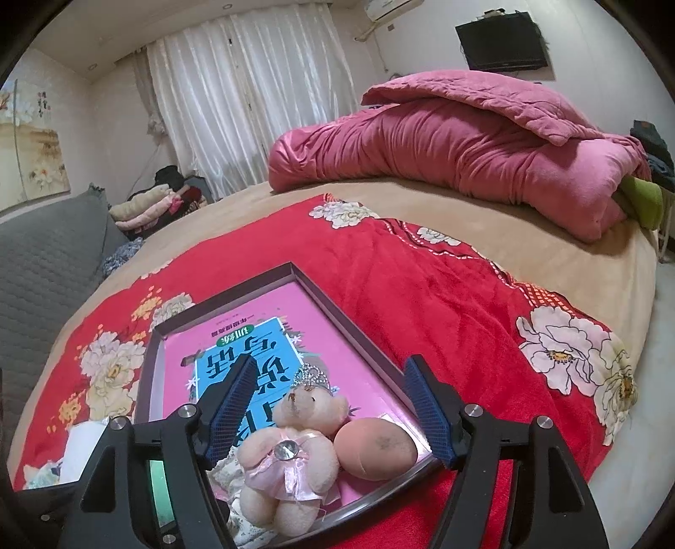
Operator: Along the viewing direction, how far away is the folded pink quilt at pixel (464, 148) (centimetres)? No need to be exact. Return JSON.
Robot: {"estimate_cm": 43}
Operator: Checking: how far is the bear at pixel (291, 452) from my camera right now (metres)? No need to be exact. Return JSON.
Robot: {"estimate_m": 0.13}
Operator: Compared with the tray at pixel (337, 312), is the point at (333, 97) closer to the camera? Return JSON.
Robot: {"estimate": false}
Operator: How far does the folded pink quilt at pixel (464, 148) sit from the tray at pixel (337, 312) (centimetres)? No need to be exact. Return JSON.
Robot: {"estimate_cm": 45}
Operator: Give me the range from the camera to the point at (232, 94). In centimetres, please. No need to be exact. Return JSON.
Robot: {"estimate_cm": 203}
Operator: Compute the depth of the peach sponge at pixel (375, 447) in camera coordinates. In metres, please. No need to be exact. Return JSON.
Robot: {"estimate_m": 0.11}
